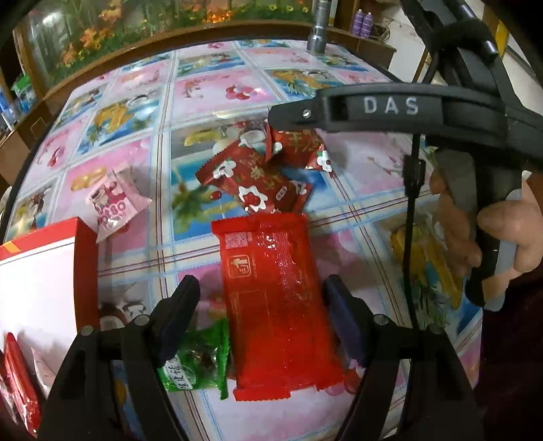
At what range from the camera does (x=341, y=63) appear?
34.1 cm

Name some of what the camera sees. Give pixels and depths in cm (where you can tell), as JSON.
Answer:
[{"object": "pink packet", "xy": [115, 203], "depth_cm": 12.3}, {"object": "green packet", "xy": [197, 363], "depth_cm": 9.5}, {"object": "large glossy red snack packet", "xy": [275, 305], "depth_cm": 10.6}, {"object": "metal cylinder", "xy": [317, 30]}]

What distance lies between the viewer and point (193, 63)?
0.31m

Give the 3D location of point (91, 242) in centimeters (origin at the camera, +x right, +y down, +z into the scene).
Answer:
(-12.7, 1.5, 11.8)

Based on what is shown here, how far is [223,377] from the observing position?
0.298ft

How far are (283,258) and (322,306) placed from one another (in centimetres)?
3.6

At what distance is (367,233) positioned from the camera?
5.60 inches

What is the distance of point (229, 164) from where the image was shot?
137mm

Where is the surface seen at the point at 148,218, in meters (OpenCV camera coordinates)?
(-0.085, -0.003, 0.143)

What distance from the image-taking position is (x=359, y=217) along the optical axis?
0.489 feet

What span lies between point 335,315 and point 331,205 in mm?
87

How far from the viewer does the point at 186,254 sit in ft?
0.43

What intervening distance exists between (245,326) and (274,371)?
0.03m

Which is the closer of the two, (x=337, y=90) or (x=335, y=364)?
(x=337, y=90)

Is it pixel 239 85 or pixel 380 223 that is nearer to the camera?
pixel 380 223

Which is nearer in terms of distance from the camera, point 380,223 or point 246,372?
point 246,372

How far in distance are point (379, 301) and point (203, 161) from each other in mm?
175

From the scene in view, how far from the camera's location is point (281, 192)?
14.0 centimetres
